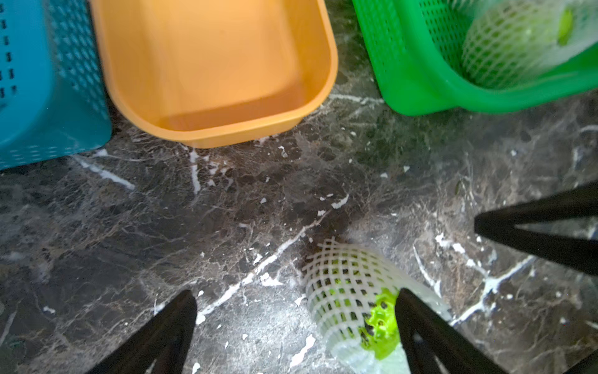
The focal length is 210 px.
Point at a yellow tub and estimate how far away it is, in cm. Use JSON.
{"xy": [219, 72], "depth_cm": 21.1}
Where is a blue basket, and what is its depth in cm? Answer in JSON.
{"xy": [54, 121], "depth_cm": 11.6}
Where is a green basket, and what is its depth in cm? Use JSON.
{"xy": [414, 31], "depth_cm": 13.8}
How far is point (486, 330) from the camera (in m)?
0.222
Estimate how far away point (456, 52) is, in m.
0.256
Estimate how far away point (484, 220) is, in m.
0.138
